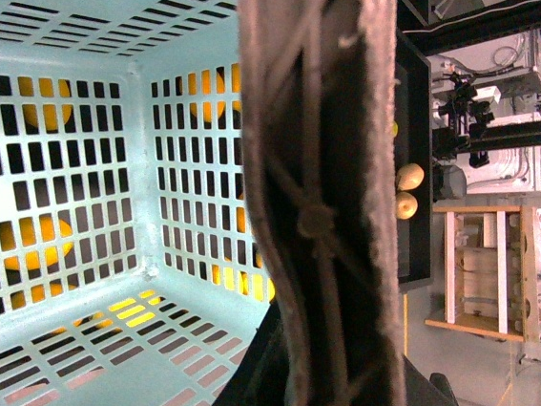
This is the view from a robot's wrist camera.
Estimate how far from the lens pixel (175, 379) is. about 0.253 meters
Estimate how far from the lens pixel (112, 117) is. about 0.318 meters
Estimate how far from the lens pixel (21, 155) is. about 0.275 meters
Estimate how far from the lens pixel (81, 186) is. about 0.308 meters
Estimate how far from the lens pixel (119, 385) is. about 0.249 meters
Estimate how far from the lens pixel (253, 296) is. about 0.304 meters
